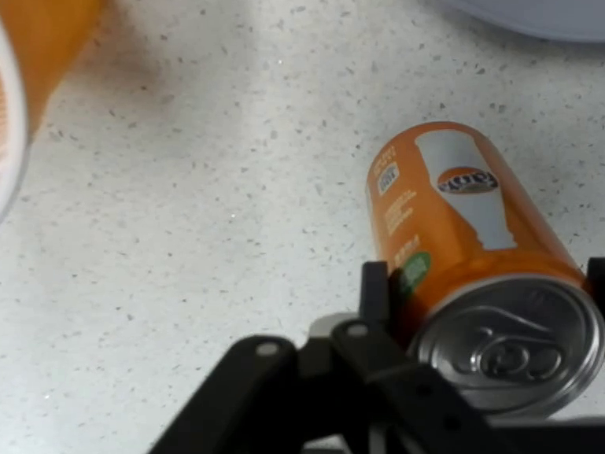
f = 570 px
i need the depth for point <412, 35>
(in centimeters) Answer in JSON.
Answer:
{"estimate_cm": 22.3}
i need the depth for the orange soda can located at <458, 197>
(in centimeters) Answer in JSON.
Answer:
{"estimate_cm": 16.4}
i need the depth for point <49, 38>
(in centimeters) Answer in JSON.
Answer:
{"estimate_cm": 14.6}
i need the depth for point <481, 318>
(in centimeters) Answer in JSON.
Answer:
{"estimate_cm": 14.1}
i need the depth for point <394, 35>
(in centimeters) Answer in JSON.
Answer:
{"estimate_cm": 22.3}
